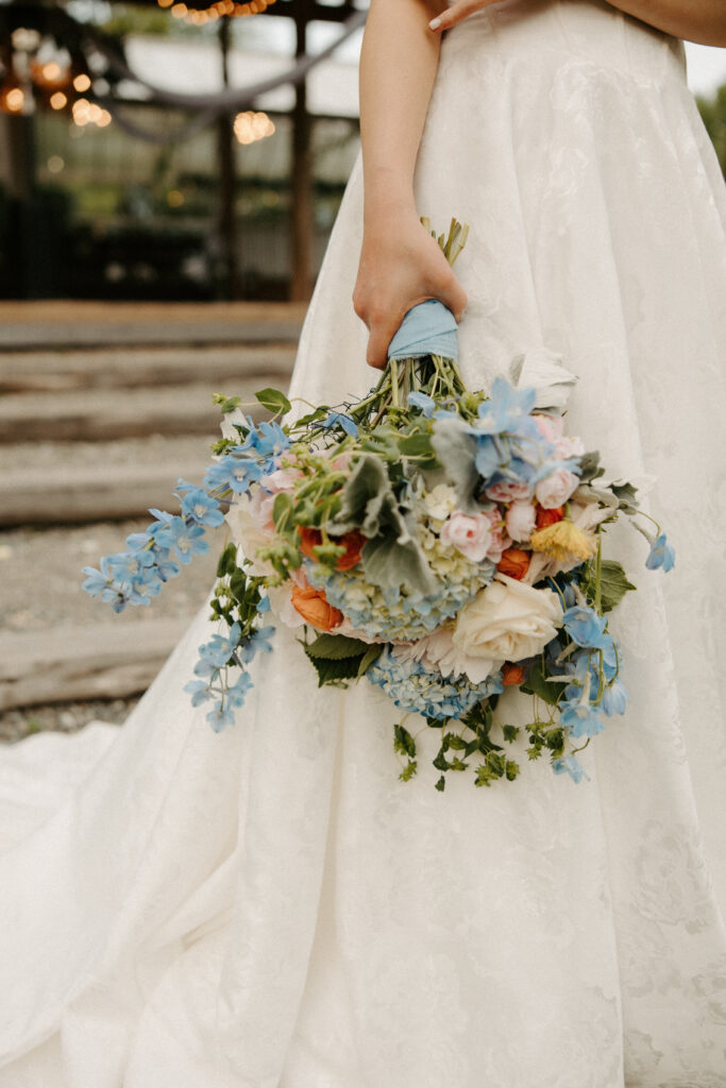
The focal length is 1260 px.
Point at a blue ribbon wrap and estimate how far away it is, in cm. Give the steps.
Position in the image: (425, 333)
Edges: (389, 352), (454, 318)
Apparent size = √((454 − 389)² + (352 − 318)²) = 73 px
Actual size ≈ 7.0 cm
Distance from the camera = focal length × actual size / apparent size = 1260 × 7.0 / 73 = 120.8 cm
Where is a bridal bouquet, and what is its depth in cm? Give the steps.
Position in the image: (415, 551)
Edges: (153, 512), (668, 570)
Apparent size = √((668 − 153)² + (570 − 512)²) = 518 px
Actual size ≈ 45.7 cm
Distance from the camera = focal length × actual size / apparent size = 1260 × 45.7 / 518 = 111.2 cm
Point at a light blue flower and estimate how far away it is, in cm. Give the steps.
Position in the image: (428, 687)
Edges: (366, 674), (500, 693)
Apparent size = √((500 − 366)² + (693 − 674)²) = 135 px
Actual size ≈ 12.4 cm
Distance from the camera = focal length × actual size / apparent size = 1260 × 12.4 / 135 = 115.7 cm
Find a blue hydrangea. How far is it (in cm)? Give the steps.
Position in the image: (398, 601)
Edges: (310, 582), (471, 599)
Apparent size = √((471 − 310)² + (599 − 582)²) = 162 px
Actual size ≈ 13.8 cm
Distance from the camera = focal length × actual size / apparent size = 1260 × 13.8 / 162 = 107.3 cm
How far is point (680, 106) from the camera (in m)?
1.333
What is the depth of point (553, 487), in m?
1.051
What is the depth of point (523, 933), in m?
1.245
